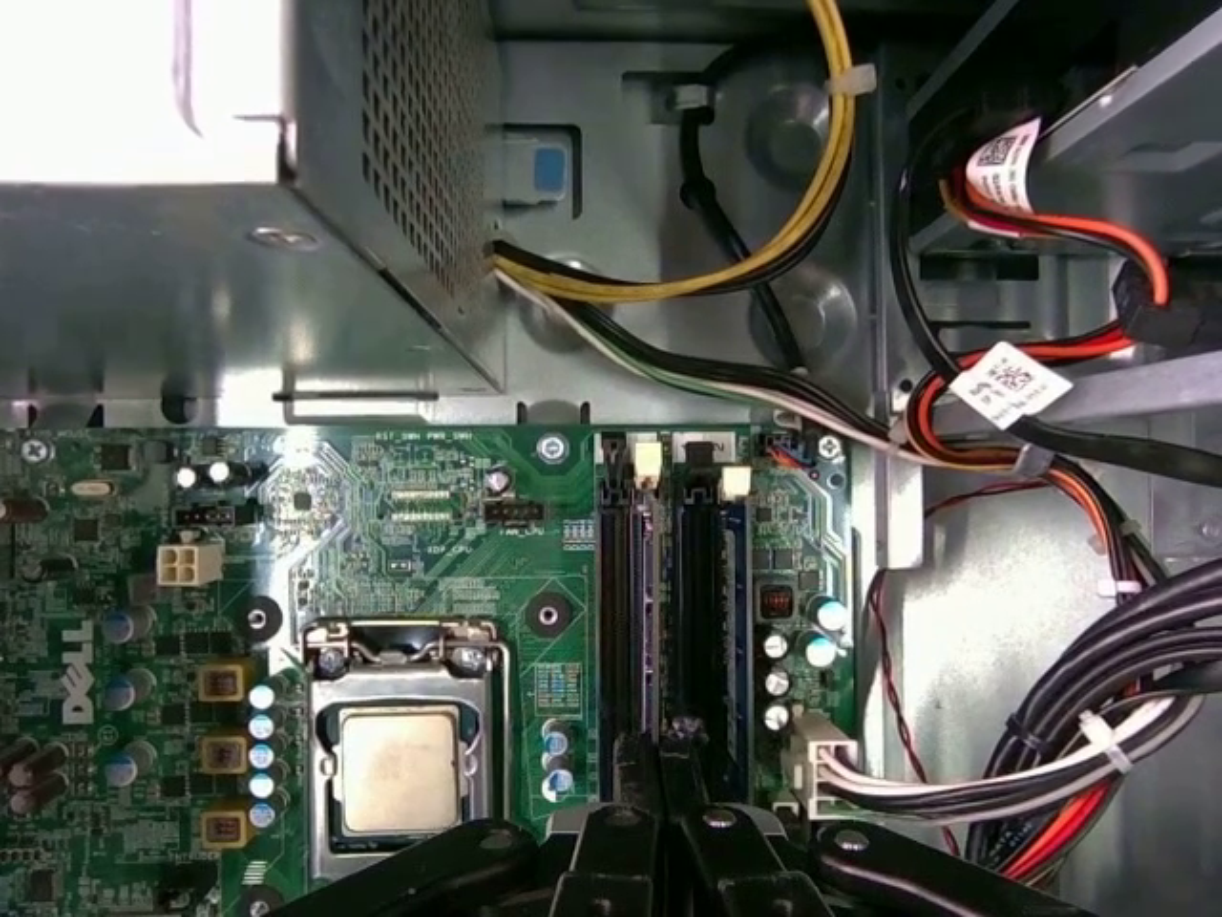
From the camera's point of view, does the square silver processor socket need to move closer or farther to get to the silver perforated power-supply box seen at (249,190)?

closer

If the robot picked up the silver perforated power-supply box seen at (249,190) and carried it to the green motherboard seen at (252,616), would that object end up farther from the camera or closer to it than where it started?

farther

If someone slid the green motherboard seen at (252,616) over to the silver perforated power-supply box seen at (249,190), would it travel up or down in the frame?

up

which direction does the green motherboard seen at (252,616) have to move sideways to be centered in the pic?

right

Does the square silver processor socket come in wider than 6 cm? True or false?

false

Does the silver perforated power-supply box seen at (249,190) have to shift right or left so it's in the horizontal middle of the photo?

right

